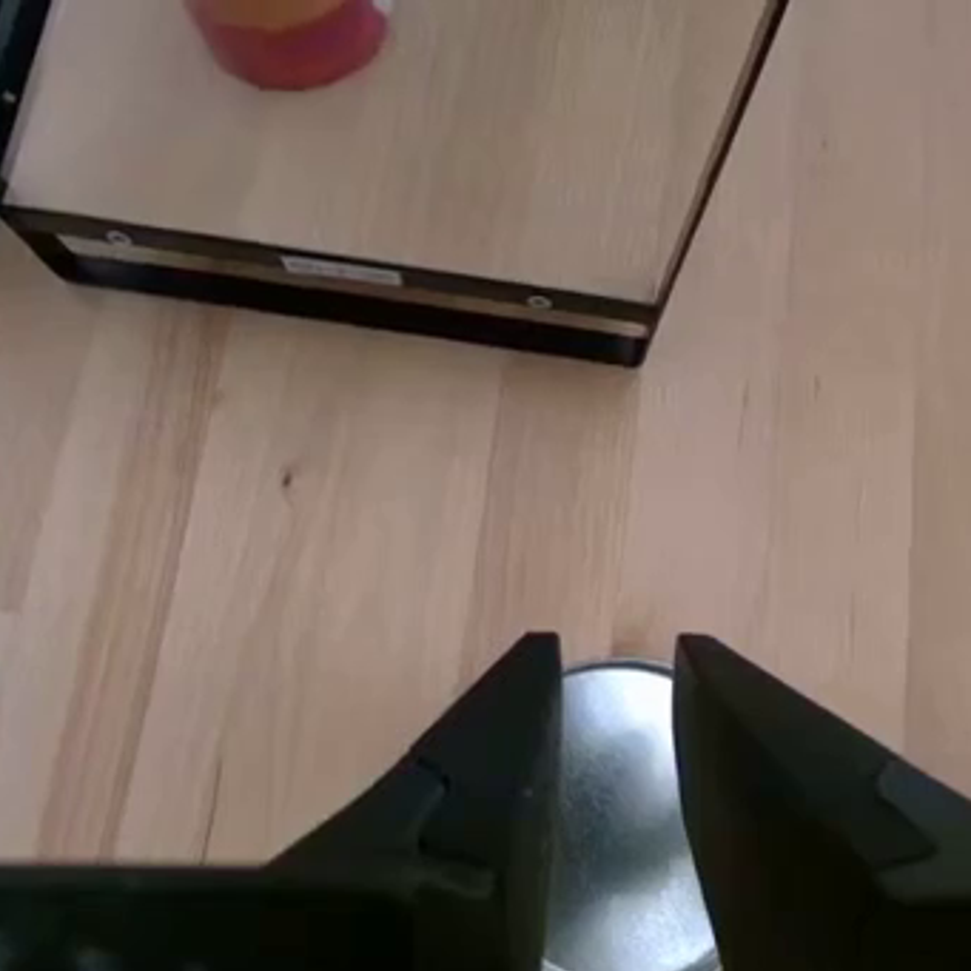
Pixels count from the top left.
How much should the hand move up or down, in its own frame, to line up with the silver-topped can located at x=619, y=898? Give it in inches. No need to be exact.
Move 3 inches down.
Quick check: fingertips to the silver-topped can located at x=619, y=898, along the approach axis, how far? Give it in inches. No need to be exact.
Something like 2 inches.
